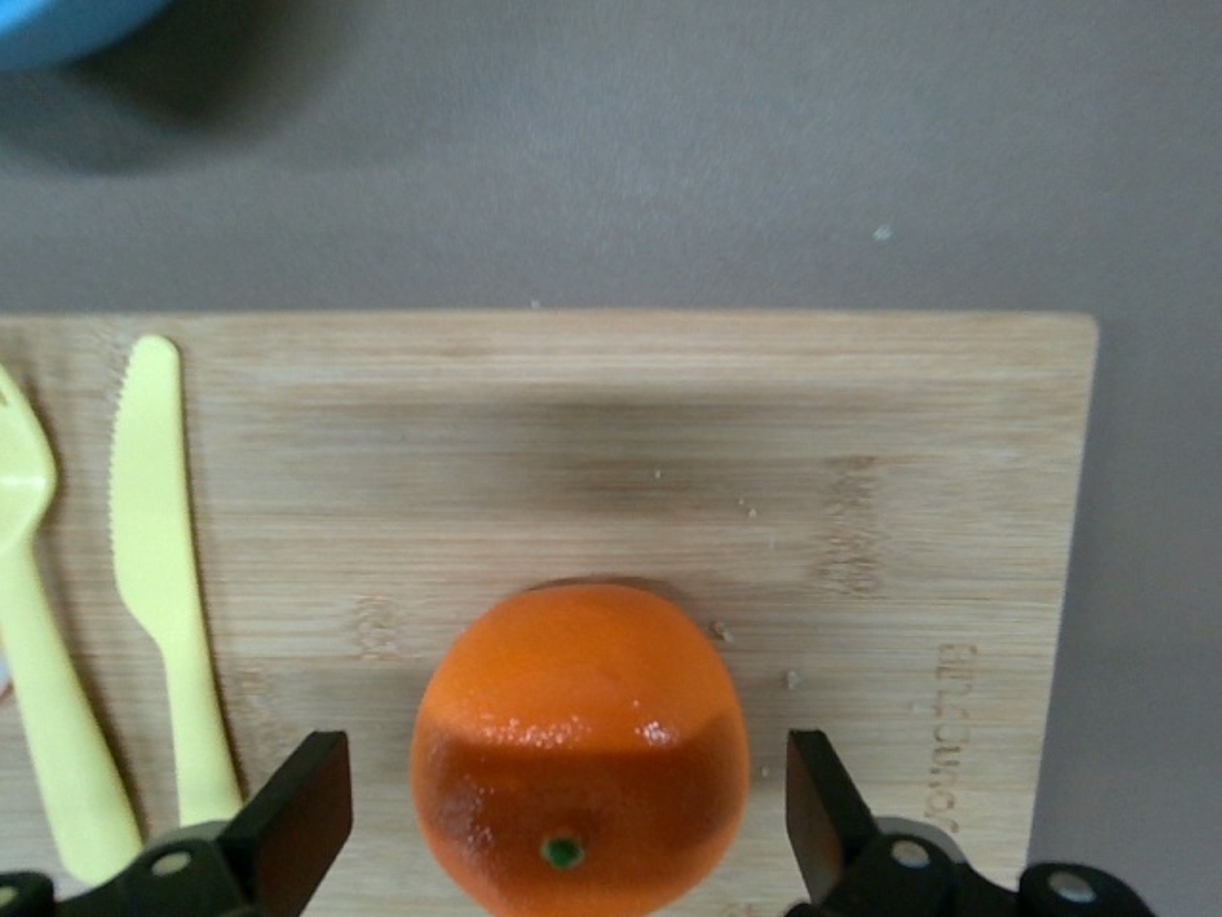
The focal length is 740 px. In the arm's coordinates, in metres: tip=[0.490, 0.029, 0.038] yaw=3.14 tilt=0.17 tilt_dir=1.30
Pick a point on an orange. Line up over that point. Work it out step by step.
Orange: at (579, 744)
Where the gripper would land: (570, 746)
Error right in the picture: about 0.004 m
Error up in the picture: about 0.013 m
Picture right, in the arm's axes = (cos(yaw), sin(yaw)) = (cos(3.14), sin(3.14)) = (-1.000, 0.002)
Picture up, in the arm's axes = (-sin(yaw), cos(yaw)) = (-0.002, -1.000)
Move = error right * picture right + error up * picture up = 0.004 * (-1.000, 0.002) + 0.013 * (-0.002, -1.000) = (-0.004, -0.013) m
Goal = tip + move = (0.490, 0.029) + (-0.004, -0.013) = (0.486, 0.016) m
Distance to move = sqrt((-0.004)^2 + (-0.013)^2) = 0.014 m
Already lined up (within 0.02 m)? 0.014 < 0.02, so yes
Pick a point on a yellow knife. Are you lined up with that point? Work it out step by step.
Yellow knife: at (165, 574)
Where the gripper would land: (570, 746)
Error right in the picture: about -0.108 m
Error up in the picture: about 0.029 m
Picture right, in the arm's axes = (cos(yaw), sin(yaw)) = (cos(3.14), sin(3.14)) = (-1.000, 0.002)
Picture up, in the arm's axes = (-sin(yaw), cos(yaw)) = (-0.002, -1.000)
Move = error right * picture right + error up * picture up = -0.108 * (-1.000, 0.002) + 0.029 * (-0.002, -1.000) = (0.108, -0.029) m
Goal = tip + move = (0.490, 0.029) + (0.108, -0.029) = (0.598, 0.000) m
Distance to move = sqrt(0.108^2 + (-0.029)^2) = 0.112 m
Lined up (within 0.02 m)? 0.112 >= 0.02, so no
